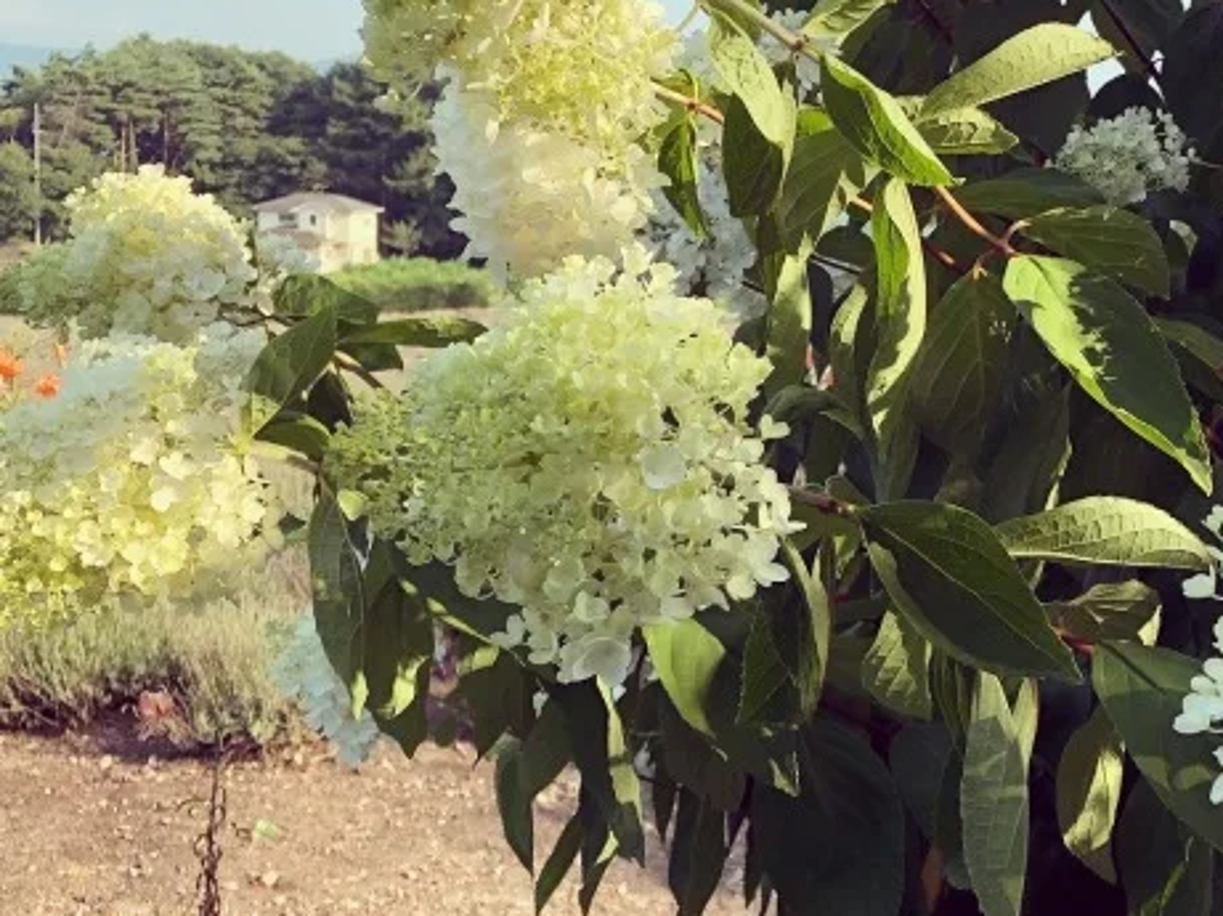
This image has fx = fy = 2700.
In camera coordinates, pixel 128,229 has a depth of 43.9 in.
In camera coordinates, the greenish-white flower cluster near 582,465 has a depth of 41.3 in.
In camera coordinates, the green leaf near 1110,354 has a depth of 41.9 in.
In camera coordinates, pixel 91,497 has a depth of 42.8 in.
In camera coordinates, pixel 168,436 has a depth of 42.9 in.
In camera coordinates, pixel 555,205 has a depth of 42.0 in.
